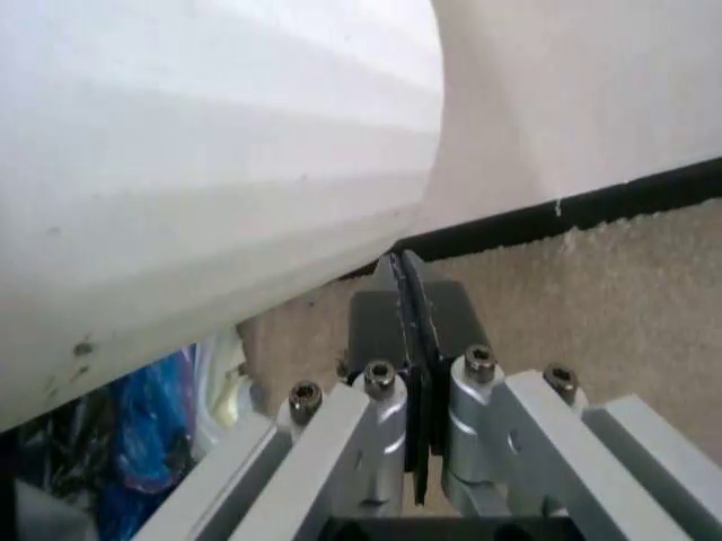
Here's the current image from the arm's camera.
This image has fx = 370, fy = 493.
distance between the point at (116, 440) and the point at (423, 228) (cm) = 55.2
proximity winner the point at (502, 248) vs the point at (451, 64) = point at (451, 64)
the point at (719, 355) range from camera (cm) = 37.4
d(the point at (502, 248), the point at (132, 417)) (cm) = 62.2
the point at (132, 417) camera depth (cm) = 59.6
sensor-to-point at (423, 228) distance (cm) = 58.0
